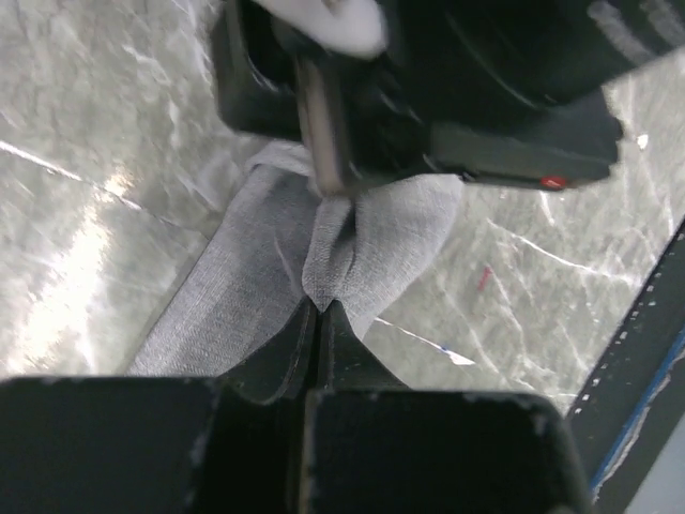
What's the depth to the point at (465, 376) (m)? About 0.257m from the camera.
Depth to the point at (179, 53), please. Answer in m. That's 0.164m.
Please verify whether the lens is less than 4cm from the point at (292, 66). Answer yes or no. no
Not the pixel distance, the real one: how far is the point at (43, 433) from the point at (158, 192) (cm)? They're about 15.7cm apart.
